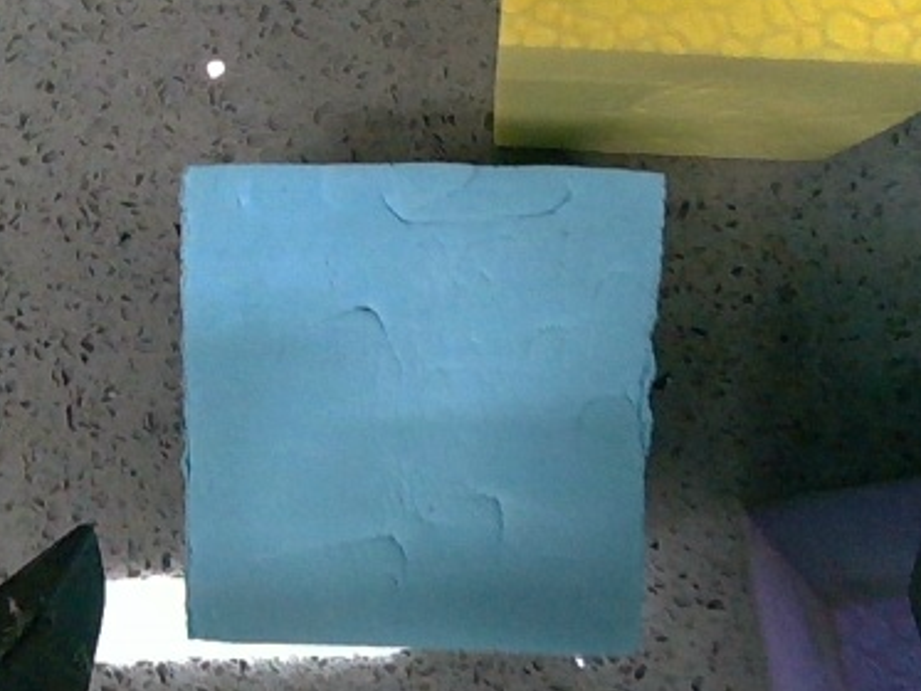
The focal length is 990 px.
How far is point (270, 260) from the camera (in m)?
0.12
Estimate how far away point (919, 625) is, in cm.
10.1
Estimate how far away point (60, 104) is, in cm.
17.8
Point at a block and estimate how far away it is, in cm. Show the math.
Pixel: (420, 356)
Edges: (413, 645), (424, 166)
Size in pixels = √((424 - 413)² + (645 - 166)²) = 479 px
Actual size ≈ 5.6 cm
Depth = focal length · actual size / size in pixels = 990 · 5.6 / 479 = 11.6 cm
